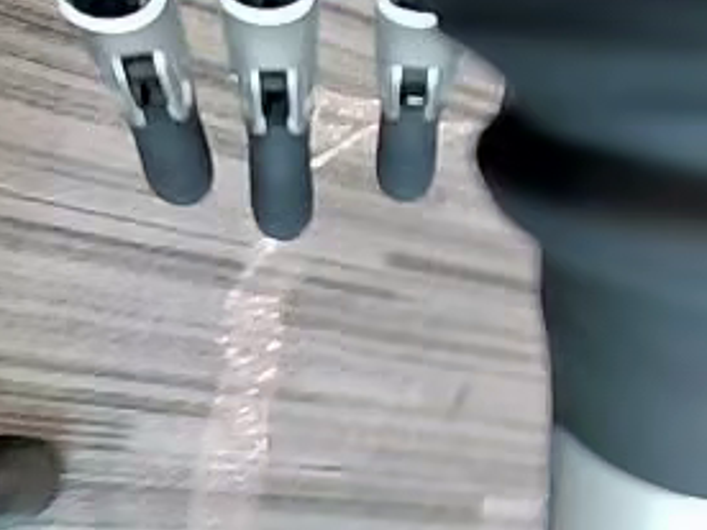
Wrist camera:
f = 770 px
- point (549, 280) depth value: 7.8 centimetres
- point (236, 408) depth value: 60.3 centimetres
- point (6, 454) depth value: 51.1 centimetres
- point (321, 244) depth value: 65.8 centimetres
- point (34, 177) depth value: 57.0 centimetres
